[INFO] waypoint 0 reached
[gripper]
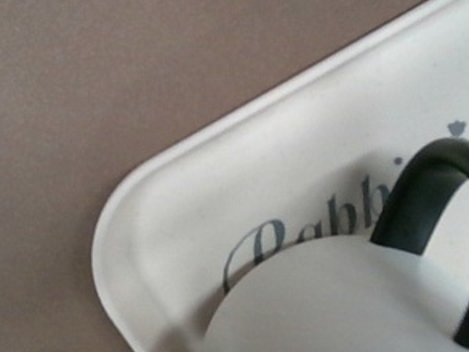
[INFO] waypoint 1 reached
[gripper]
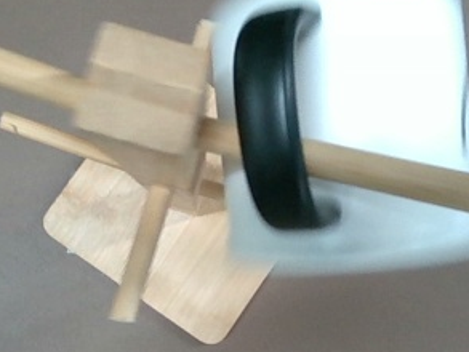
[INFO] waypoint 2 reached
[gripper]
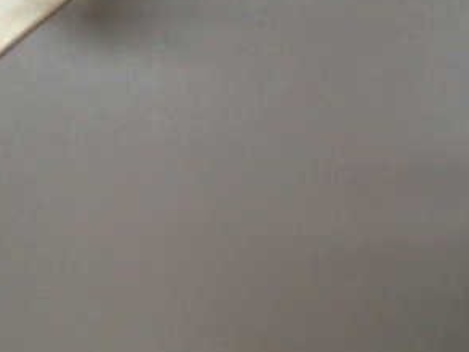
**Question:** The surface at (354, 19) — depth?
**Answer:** About 602 millimetres

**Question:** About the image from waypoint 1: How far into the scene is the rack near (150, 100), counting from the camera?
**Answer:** About 138 millimetres

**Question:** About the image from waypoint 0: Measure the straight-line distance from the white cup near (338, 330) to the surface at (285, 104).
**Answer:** About 71 millimetres

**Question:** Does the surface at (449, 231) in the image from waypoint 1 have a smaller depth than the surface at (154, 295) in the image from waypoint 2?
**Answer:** Yes

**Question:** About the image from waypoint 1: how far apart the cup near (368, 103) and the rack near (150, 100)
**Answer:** About 65 millimetres

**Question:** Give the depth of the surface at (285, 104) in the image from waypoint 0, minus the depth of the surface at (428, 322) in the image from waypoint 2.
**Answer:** -461 millimetres

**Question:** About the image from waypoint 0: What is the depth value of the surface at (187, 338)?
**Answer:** About 189 millimetres

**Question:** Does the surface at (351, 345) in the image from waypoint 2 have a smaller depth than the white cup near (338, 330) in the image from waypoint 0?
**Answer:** No

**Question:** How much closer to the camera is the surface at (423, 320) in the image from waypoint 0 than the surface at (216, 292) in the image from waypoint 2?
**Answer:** 525 millimetres

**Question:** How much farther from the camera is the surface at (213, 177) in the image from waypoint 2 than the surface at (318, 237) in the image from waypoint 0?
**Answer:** 447 millimetres

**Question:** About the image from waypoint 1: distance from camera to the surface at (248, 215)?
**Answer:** About 171 millimetres

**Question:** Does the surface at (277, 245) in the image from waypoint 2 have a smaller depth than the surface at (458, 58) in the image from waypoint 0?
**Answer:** No

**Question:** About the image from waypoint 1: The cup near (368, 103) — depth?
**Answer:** About 171 millimetres

